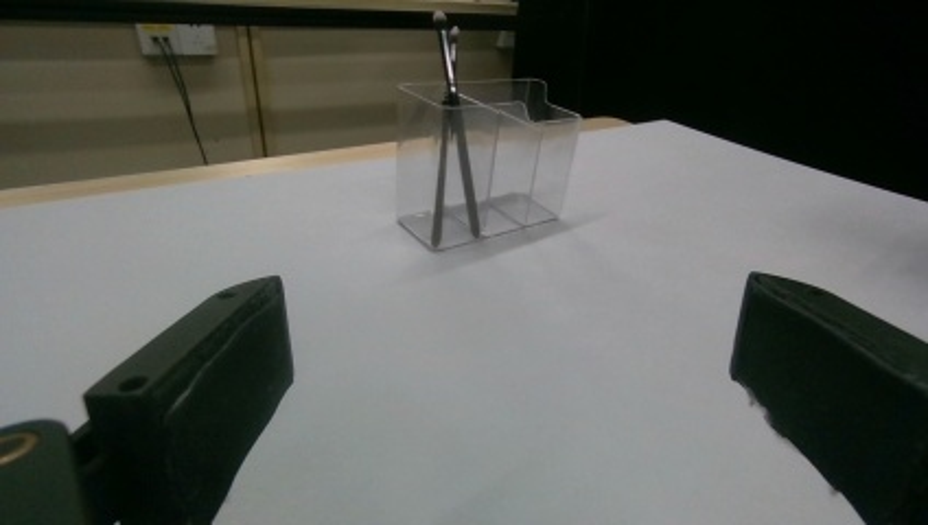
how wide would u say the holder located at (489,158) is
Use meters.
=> about 0.131 meters
